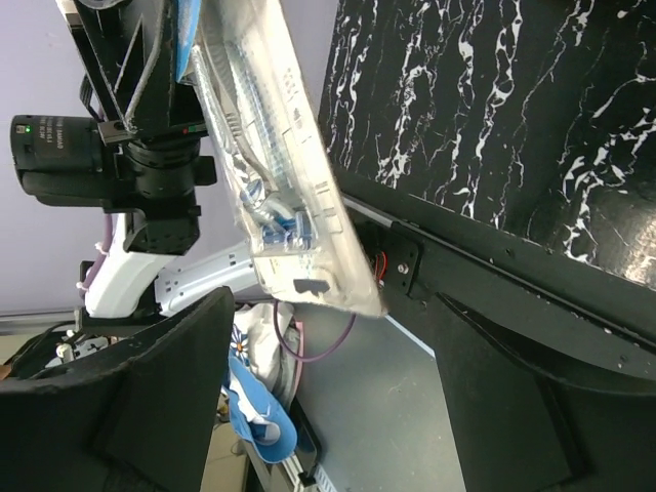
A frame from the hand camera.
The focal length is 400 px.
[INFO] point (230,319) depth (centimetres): 14.6
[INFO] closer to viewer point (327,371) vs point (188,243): point (188,243)
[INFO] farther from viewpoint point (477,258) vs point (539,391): point (477,258)
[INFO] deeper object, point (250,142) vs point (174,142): point (174,142)
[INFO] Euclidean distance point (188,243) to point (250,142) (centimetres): 24.0
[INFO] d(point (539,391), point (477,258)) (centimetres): 39.3
